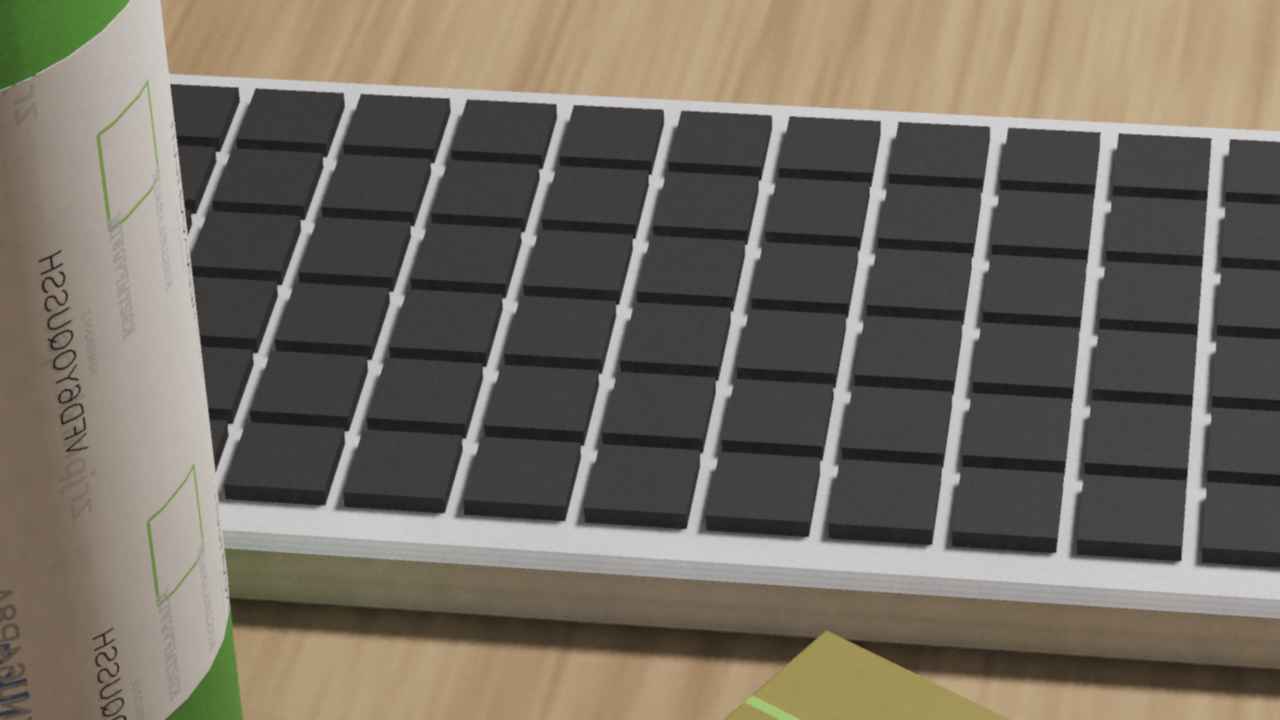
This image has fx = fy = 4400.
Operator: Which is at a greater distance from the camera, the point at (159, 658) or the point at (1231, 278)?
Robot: point at (1231, 278)
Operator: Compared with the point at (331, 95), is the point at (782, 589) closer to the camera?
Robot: yes
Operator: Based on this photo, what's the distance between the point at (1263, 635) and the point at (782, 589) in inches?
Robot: 2.9
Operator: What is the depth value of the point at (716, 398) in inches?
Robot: 27.8
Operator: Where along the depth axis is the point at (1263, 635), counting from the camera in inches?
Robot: 26.1
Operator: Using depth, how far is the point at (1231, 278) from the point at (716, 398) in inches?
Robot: 3.5
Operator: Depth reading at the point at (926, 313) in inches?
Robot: 28.3
